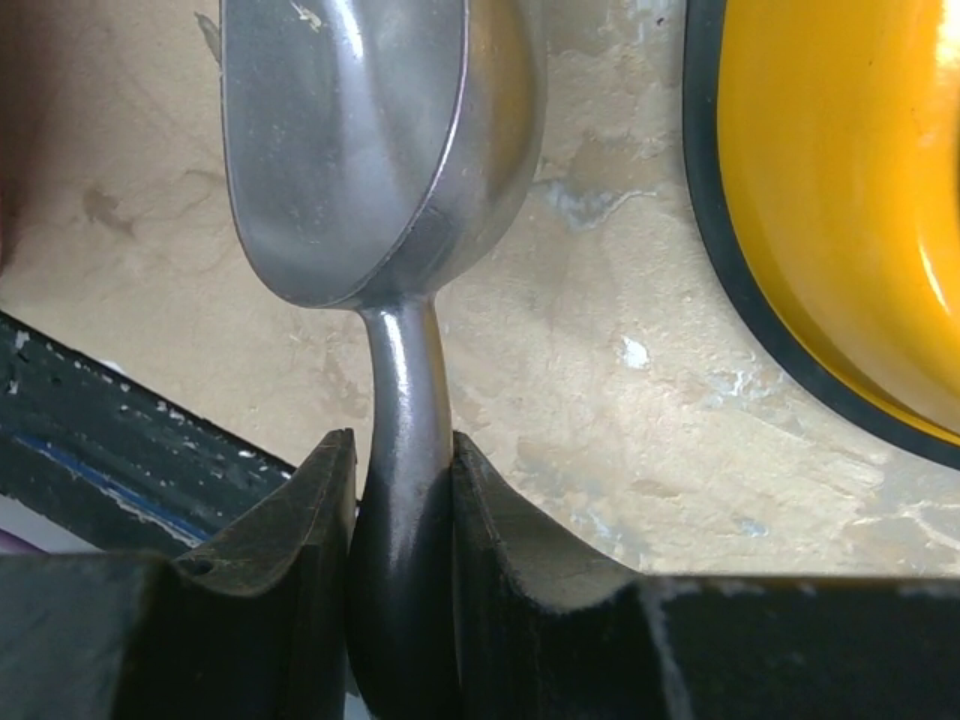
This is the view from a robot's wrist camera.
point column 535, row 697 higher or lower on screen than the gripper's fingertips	Lower.
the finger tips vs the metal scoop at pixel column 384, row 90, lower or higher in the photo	Lower.
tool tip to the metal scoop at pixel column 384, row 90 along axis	0.7in.
